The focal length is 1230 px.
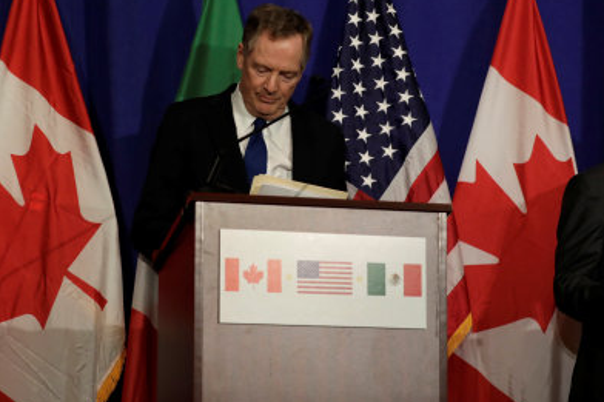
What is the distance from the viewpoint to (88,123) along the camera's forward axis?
4457 millimetres

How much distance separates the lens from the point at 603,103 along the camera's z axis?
16.5 ft

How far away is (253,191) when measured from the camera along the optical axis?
2.94 metres

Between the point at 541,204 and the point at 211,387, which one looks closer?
the point at 211,387

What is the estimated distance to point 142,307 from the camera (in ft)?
14.0

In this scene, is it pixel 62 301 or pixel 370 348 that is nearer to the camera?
pixel 370 348

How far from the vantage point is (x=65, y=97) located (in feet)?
14.7

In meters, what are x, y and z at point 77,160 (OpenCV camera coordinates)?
(-0.80, -0.14, 4.39)

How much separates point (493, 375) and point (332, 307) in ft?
6.34

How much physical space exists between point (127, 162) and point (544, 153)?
5.24ft

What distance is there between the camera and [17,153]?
433cm

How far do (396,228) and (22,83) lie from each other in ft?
6.90

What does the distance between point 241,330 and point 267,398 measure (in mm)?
160

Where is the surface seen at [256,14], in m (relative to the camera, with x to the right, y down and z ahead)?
(-0.14, -0.57, 3.75)

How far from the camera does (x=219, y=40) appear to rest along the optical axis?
4.59m

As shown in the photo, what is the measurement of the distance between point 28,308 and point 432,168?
156 centimetres

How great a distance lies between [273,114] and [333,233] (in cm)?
113

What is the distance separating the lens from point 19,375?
4143mm

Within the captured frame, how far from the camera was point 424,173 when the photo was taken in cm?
460

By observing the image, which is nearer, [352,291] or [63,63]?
[352,291]

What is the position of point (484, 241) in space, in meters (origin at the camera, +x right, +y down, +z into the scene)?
(0.68, 0.15, 4.59)
